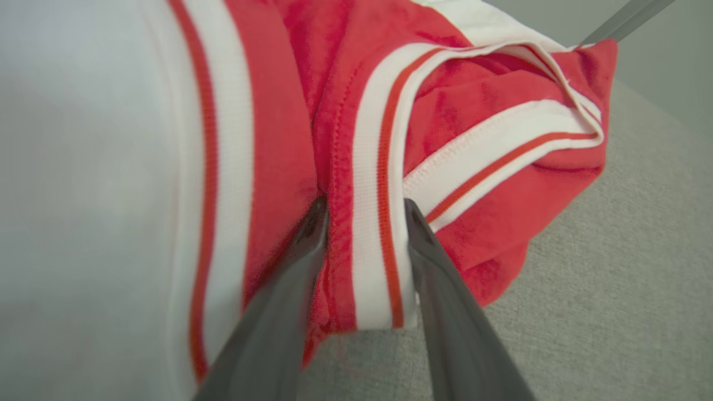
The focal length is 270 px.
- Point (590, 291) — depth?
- about 111 mm
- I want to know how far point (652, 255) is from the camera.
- about 129 mm
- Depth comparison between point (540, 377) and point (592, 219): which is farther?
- point (592, 219)
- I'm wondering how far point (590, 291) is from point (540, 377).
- about 44 mm
